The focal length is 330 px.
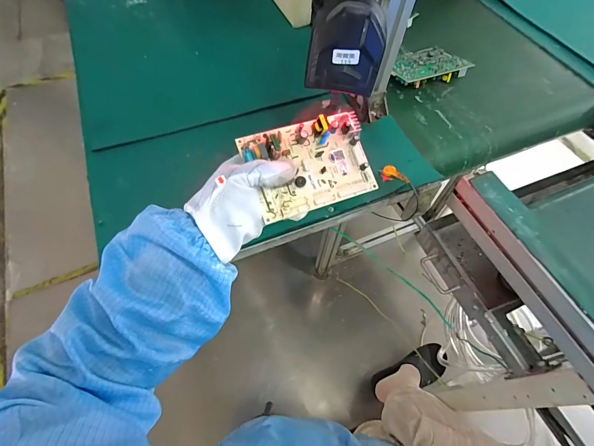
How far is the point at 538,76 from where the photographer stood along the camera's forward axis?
60.5 cm

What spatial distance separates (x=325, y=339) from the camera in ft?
3.624

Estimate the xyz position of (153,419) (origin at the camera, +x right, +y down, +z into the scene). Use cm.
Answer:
(-13.4, 18.3, 30.7)

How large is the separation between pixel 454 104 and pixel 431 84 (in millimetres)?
57

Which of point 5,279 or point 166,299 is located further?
point 5,279

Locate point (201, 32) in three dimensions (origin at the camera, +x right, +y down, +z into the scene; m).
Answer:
(-0.187, -0.371, 0.644)

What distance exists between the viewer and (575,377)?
1.262ft

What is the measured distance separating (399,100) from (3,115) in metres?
1.860

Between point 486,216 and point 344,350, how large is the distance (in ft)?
2.618

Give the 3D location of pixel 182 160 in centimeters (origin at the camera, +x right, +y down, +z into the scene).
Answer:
(-16.4, -8.9, 47.1)

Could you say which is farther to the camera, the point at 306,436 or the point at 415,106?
the point at 415,106

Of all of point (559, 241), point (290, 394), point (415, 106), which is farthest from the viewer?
point (290, 394)

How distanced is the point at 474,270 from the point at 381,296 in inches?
26.81

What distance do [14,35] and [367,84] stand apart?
244.4cm

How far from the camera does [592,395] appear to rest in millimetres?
371

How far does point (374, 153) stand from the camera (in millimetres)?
491

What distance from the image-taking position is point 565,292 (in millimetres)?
359

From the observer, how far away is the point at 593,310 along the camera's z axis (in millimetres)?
353

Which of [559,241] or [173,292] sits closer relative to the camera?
[173,292]

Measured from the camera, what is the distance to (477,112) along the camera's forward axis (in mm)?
550

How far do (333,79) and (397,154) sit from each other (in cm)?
20.0

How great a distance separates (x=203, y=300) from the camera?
1.041ft

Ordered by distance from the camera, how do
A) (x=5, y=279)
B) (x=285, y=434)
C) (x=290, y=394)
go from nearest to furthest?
(x=285, y=434) → (x=290, y=394) → (x=5, y=279)
